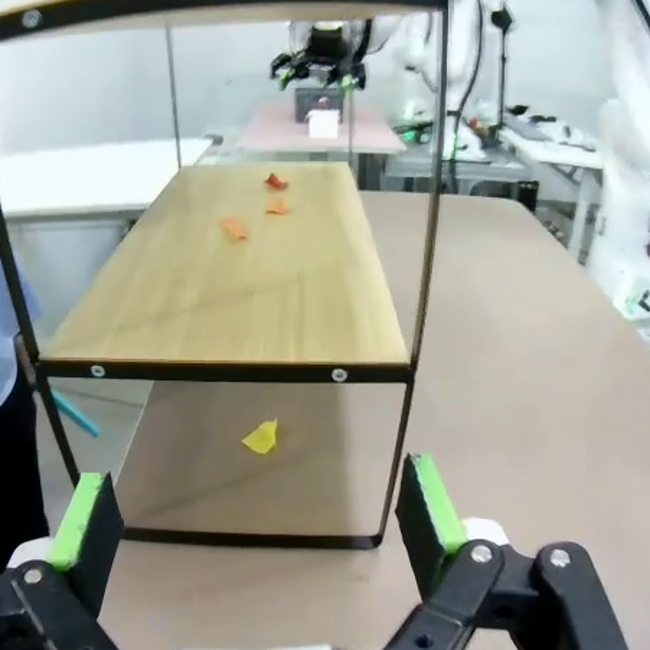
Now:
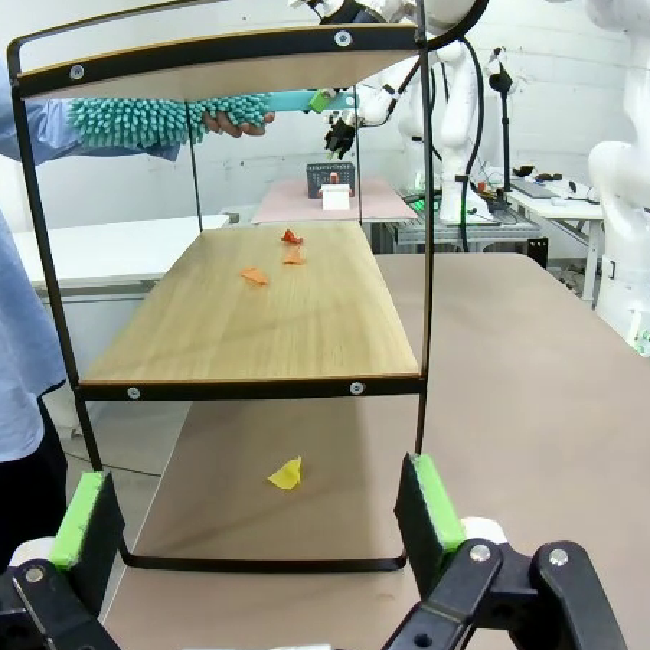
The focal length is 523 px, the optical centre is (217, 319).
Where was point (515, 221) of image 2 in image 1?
[506, 160]
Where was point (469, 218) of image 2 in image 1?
[459, 154]
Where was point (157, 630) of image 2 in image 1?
[127, 605]
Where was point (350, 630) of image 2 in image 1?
[327, 614]
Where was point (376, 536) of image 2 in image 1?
[353, 511]
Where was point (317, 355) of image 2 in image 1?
[298, 333]
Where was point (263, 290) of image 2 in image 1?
[242, 245]
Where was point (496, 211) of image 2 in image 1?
[487, 148]
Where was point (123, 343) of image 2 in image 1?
[89, 309]
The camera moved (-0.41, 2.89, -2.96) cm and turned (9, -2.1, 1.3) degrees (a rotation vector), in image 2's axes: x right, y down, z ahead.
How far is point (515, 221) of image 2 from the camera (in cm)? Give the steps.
In image 1: (506, 160)
Lens distortion: too large to triangulate
Depth by eye ~ 180.9 cm
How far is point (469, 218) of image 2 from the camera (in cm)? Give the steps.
In image 1: (459, 154)
Lens distortion: too large to triangulate
Depth by eye ~ 181.2 cm
